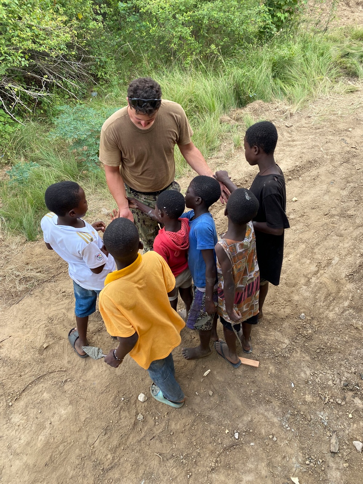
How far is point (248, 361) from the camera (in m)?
2.42
